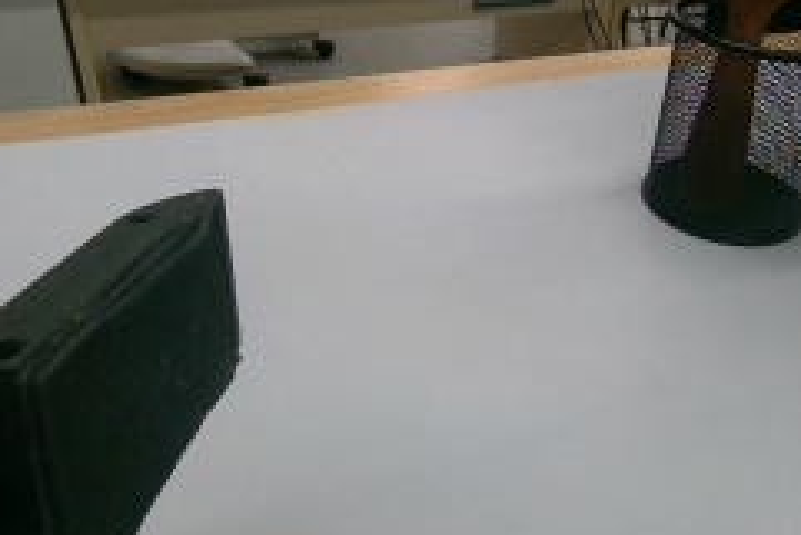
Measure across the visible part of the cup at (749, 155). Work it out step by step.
True size ≈ 11.5 cm
Endpoints: (735, 245), (771, 18)
Size in pixels = √((771 - 735)² + (245 - 18)²) = 230 px
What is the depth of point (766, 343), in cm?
28.3
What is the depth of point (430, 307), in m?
0.289
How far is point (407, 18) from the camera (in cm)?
158.4
